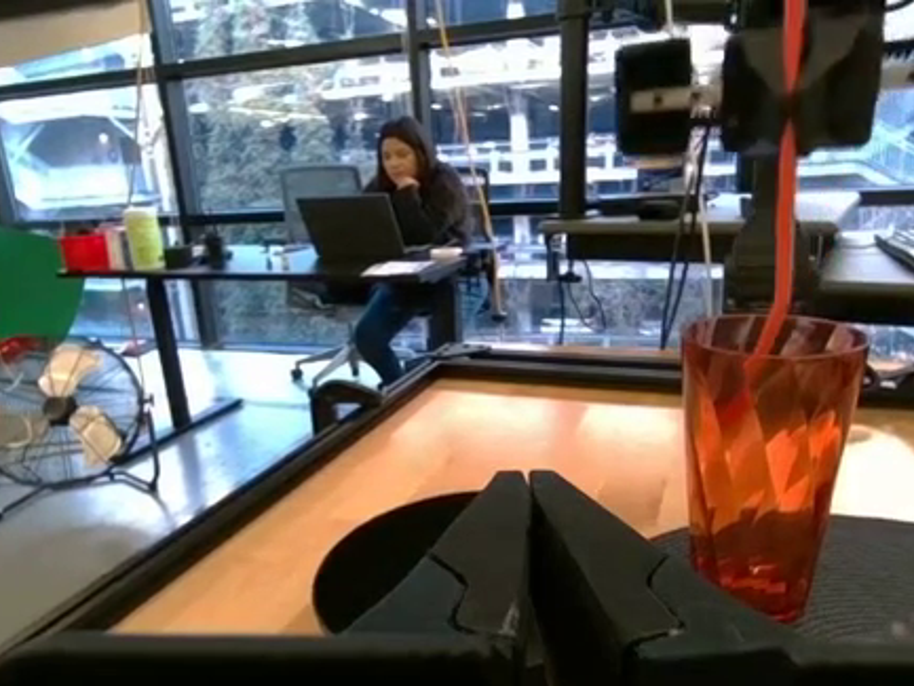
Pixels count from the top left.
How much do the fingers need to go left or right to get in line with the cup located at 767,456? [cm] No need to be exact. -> right: 14 centimetres
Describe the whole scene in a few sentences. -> A closed black gripper points over a light wooden table with a black round item, a dark mat and a translucent orange-red cup with a red straw on it. Behind the table, a person in a dark hooded top sits at a black desk with a laptop, chin resting on a hand. Large windows fill the background, and a floor fan stands on the left.
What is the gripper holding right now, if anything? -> Nothing, its jaws are closed and empty.
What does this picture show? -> It shows a robot gripper over a wooden table with a translucent orange-red cup, in a room with big windows where someone sits at a laptop.
